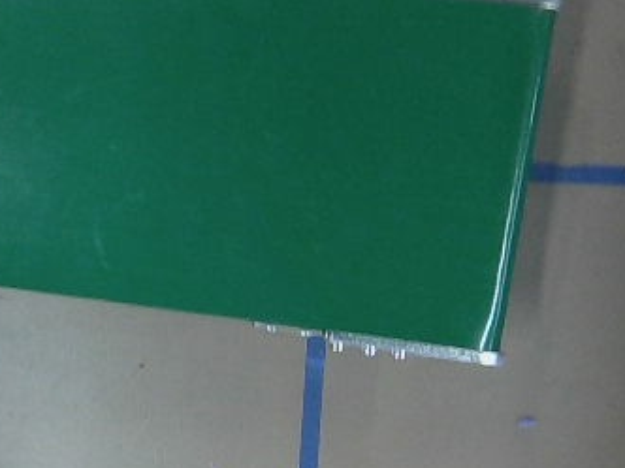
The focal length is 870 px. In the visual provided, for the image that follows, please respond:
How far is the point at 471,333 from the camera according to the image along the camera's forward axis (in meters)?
0.397

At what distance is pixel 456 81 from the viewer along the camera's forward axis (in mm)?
393

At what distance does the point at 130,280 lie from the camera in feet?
1.264

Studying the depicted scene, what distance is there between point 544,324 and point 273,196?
0.581ft

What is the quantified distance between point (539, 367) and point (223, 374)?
169 millimetres

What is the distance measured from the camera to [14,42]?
0.379 metres

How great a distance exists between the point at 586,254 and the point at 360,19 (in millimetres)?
183

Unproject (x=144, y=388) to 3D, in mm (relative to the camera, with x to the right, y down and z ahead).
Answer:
(-91, 83, 460)

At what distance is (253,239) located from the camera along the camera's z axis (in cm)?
38.9

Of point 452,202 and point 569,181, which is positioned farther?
point 569,181

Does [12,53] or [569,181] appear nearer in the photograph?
[12,53]

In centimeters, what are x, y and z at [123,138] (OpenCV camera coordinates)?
(-8.4, -4.3, 38.4)

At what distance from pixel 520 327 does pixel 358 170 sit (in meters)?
0.145

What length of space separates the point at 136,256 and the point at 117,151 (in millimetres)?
48

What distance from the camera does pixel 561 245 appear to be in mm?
474

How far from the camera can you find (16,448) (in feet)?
1.494

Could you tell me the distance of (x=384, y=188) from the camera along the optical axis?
39.3 centimetres

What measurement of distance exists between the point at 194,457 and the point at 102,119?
0.193 meters

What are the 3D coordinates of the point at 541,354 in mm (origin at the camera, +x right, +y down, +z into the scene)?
(121, 65, 476)

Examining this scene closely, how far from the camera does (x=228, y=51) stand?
38.6 centimetres

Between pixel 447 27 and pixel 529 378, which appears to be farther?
pixel 529 378
